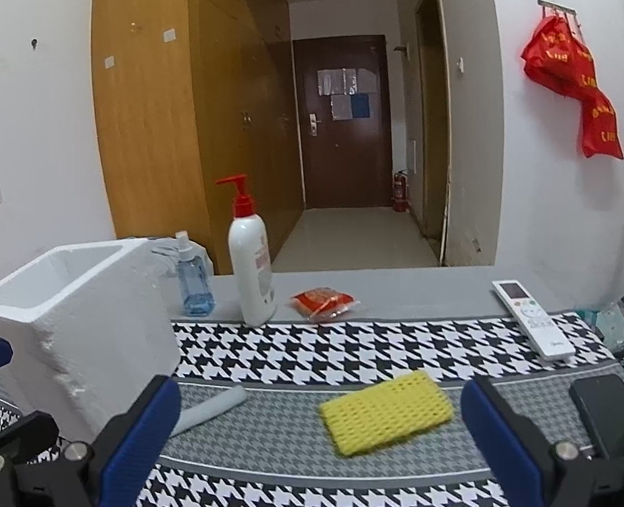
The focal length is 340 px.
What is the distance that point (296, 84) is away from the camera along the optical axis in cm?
353.0

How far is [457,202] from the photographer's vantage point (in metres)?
1.856

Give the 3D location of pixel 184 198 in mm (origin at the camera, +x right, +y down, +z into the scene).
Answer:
(-595, -264, 1496)

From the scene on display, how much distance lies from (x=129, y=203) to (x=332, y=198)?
2.714 meters

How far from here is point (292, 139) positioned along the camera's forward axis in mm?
3431

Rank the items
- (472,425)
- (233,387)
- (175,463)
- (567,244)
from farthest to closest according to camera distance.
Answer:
(567,244) → (233,387) → (175,463) → (472,425)

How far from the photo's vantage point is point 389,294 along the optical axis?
503 millimetres

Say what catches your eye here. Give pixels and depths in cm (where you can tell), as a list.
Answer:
- red packet [323, 303]: 44.9 cm
- counter [375, 342]: 39.5 cm
- remote [533, 320]: 36.1 cm
- dark phone [608, 417]
- yellow foam net [386, 419]
- blue bottle [194, 284]: 47.9 cm

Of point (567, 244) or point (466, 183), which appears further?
point (466, 183)

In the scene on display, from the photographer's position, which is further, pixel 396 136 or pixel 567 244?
pixel 396 136

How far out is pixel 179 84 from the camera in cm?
129.4

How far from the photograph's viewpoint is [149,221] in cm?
156.3

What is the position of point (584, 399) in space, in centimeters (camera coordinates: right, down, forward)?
(27.2, 13.9, 23.2)

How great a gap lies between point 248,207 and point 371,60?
3.666 m

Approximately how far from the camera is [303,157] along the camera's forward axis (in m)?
3.831

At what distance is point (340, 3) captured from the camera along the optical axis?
3107 millimetres

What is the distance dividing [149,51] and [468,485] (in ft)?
5.792

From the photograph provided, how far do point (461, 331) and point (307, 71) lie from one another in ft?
12.347
